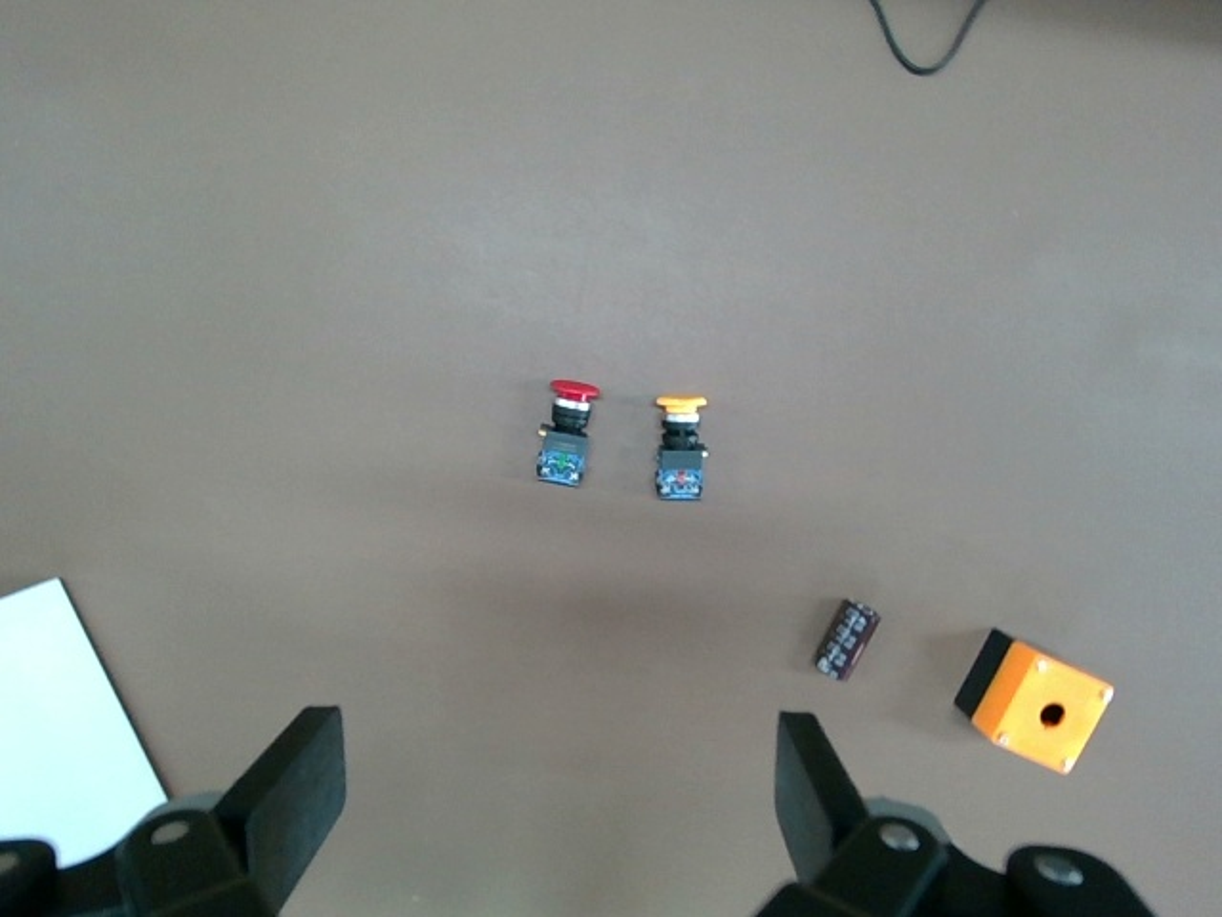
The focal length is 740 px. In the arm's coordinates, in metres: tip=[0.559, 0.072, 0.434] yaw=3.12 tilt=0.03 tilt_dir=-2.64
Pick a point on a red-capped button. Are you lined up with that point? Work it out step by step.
Red-capped button: pixel (569, 390)
Where the gripper would land: (583, 481)
Offset right in the picture ≈ -0.009 m
Offset up in the picture ≈ 0.073 m
Picture right, in the arm's axes = (cos(yaw), sin(yaw)) = (cos(3.12), sin(3.12)) = (-1.000, 0.022)
Picture up, in the arm's axes = (-sin(yaw), cos(yaw)) = (-0.022, -1.000)
Move = offset right × picture right + offset up × picture up = -0.009 × (-1.000, 0.022) + 0.073 × (-0.022, -1.000) = (0.007, -0.073) m
Goal = tip + move = (0.559, 0.072) + (0.007, -0.073) = (0.566, -0.001) m
Length of the move = √(0.007² + (-0.073)²) = 0.073 m
Lined up (within 0.02 m)? 0.073 ≥ 0.02, so no
